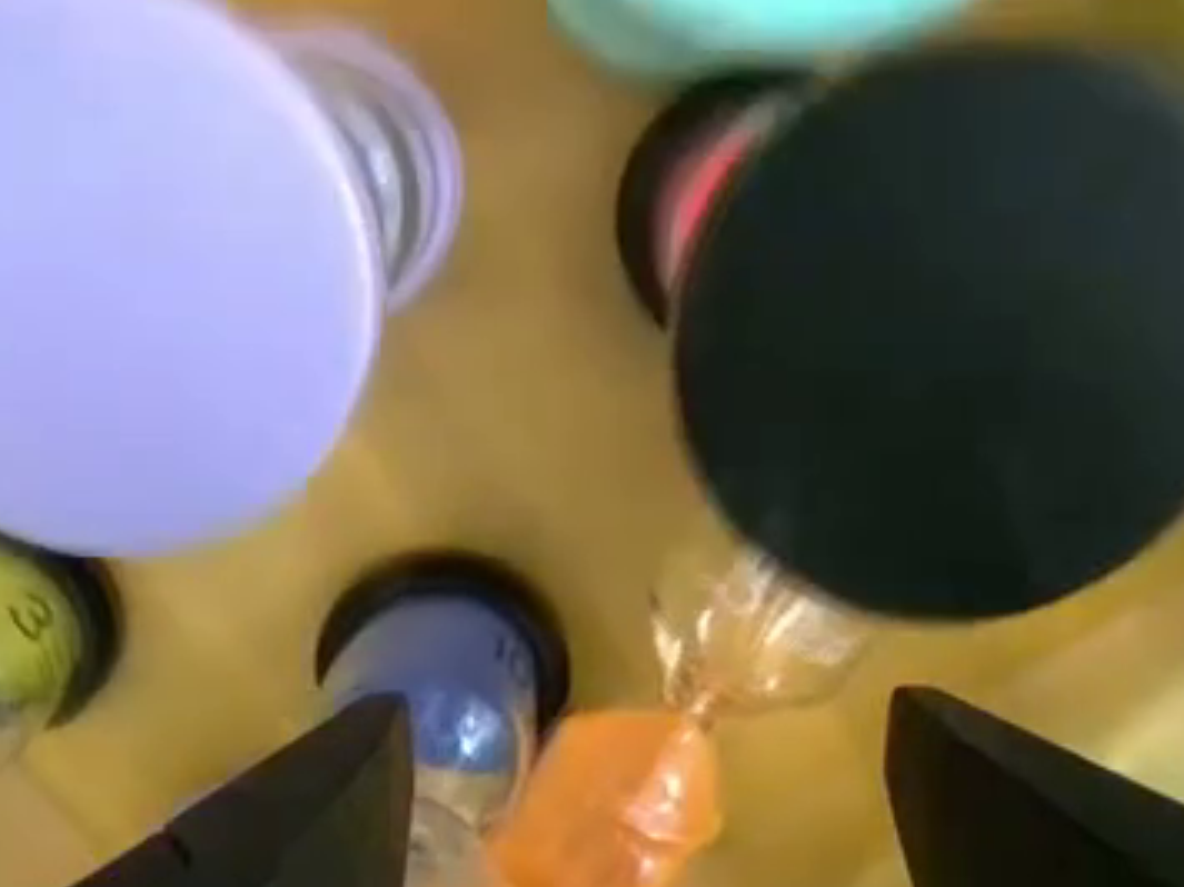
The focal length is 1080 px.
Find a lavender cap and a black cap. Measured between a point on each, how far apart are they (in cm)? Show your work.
Lavender cap: pixel (81, 261), depth ≈ 7.5 cm
Black cap: pixel (972, 325), depth ≈ 7.9 cm
Gap in the image plane ≈ 6.4 cm
Depth gap = 7.9 - 7.5 = 0.4 cm
Straight-line distance = sqrt(gap in the image plane^2 + depth gap^2) = sqrt(6.4^2 + 0.4^2) = 6.4 cm
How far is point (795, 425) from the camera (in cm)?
8.2
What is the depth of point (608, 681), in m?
0.205
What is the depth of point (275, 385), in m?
0.079
